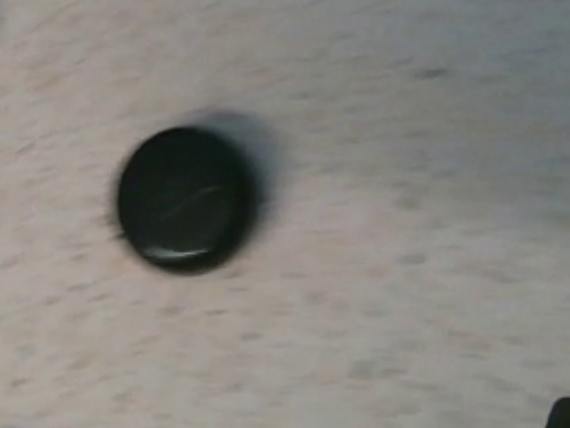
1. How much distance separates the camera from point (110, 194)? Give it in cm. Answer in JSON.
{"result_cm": 27.4}
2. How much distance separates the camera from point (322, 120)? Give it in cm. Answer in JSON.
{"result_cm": 26.7}
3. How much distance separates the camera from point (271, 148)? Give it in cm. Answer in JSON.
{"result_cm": 26.7}
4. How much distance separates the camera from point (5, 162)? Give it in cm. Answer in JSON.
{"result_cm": 28.5}
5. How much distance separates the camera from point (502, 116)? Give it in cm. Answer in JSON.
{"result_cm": 25.7}
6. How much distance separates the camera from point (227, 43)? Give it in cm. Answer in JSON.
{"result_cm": 28.0}
